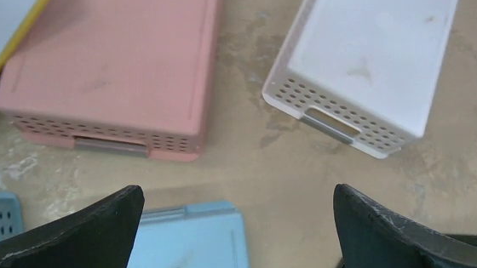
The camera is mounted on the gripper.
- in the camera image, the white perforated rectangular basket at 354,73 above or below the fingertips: Above.
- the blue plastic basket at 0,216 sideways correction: Left: 24 centimeters.
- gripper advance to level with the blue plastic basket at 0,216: 8 centimeters.
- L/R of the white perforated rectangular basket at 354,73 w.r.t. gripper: Right.
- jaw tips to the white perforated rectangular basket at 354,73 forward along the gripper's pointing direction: 24 centimeters.
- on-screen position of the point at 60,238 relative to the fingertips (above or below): Below.
